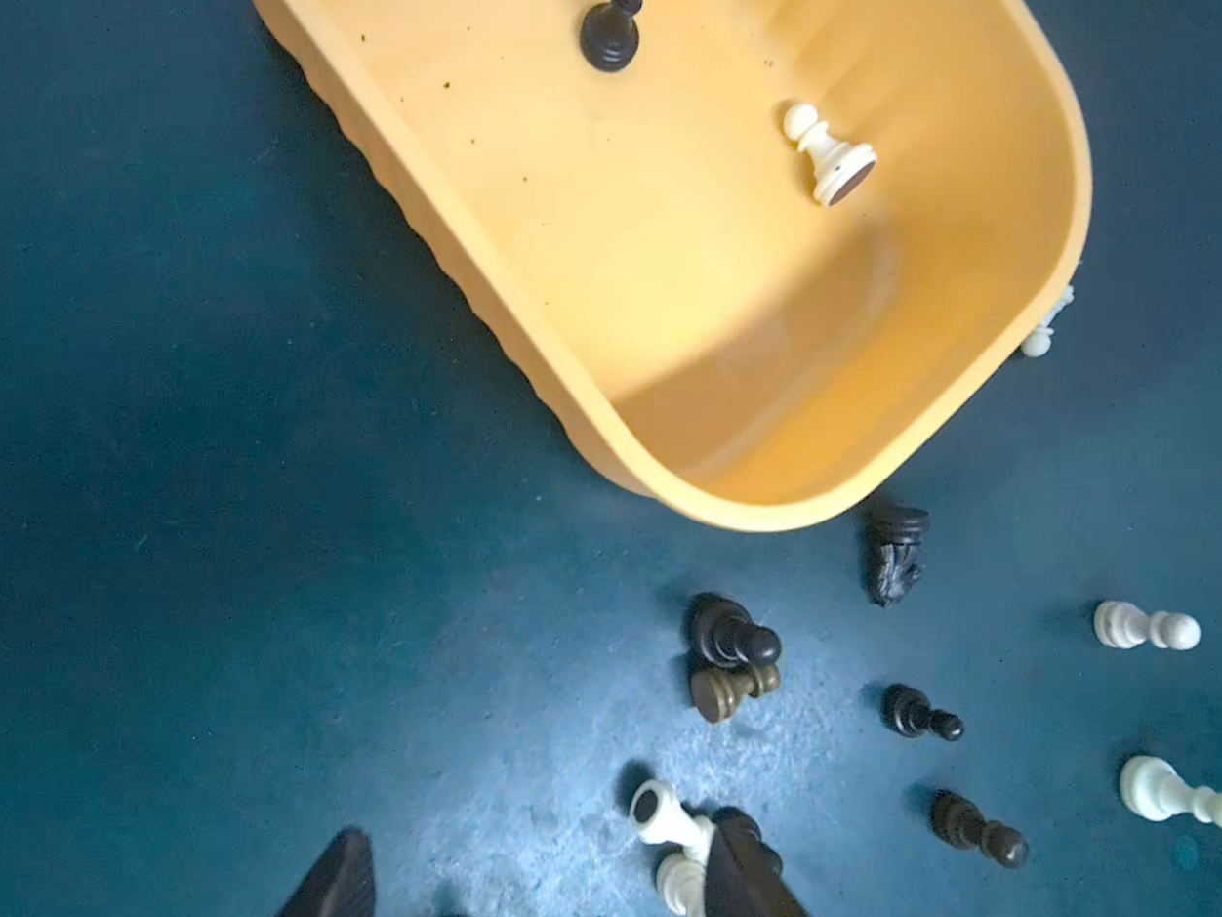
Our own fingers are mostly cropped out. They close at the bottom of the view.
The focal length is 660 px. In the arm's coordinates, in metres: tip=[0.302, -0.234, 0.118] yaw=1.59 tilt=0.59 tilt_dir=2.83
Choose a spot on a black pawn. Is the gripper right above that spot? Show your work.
Black pawn: at (912, 716)
Where the gripper would land: (464, 717)
Error right in the image ≈ 0.149 m
Error up in the image ≈ -0.005 m
Image right, in the arm's axes = (cos(yaw), sin(yaw)) = (cos(1.59), sin(1.59)) = (-0.019, 1.000)
Image up, in the arm's axes = (-sin(yaw), cos(yaw)) = (-1.000, -0.019)
Move = error right · image right + error up · image up = 0.149 · (-0.019, 1.000) + (-0.005) · (-1.000, -0.019) = (0.002, 0.149) m
New position = tip + move = (0.302, -0.234) + (0.002, 0.149) = (0.304, -0.085) m
Length of the move = √(0.002² + 0.149²) = 0.149 m
Lined up (within 0.02 m)? 0.149 ≥ 0.02, so no
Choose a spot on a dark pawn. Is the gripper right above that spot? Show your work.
Dark pawn: at (957, 822)
Where the gripper would land: (464, 717)
Error right in the image ≈ 0.165 m
Error up in the image ≈ -0.039 m
Image right, in the arm's axes = (cos(yaw), sin(yaw)) = (cos(1.59), sin(1.59)) = (-0.019, 1.000)
Image up, in the arm's axes = (-sin(yaw), cos(yaw)) = (-1.000, -0.019)
Move = error right · image right + error up · image up = 0.165 · (-0.019, 1.000) + (-0.039) · (-1.000, -0.019) = (0.036, 0.166) m
New position = tip + move = (0.302, -0.234) + (0.036, 0.166) = (0.338, -0.068) m
Length of the move = √(0.036² + 0.166²) = 0.170 m
Lined up (within 0.02 m)? 0.170 ≥ 0.02, so no
